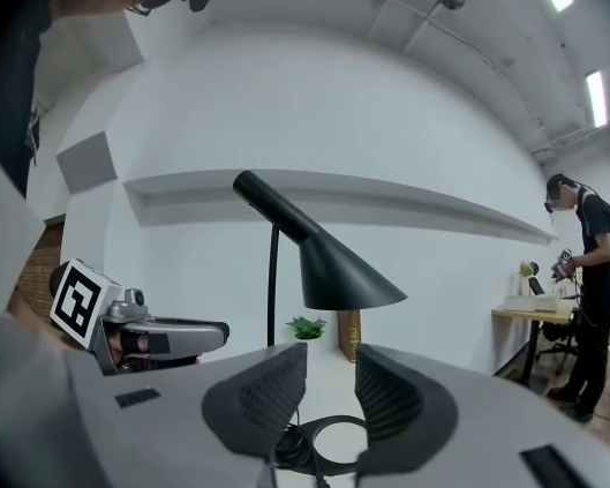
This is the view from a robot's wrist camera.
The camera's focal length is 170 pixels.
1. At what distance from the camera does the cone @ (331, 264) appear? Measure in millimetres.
220
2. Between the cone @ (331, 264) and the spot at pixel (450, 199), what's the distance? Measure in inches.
40.9
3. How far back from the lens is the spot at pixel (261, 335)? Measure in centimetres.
67.3
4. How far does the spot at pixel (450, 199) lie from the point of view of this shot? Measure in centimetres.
80.5
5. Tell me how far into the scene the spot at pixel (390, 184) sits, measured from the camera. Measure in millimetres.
723
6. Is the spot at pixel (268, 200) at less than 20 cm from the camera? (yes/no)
no
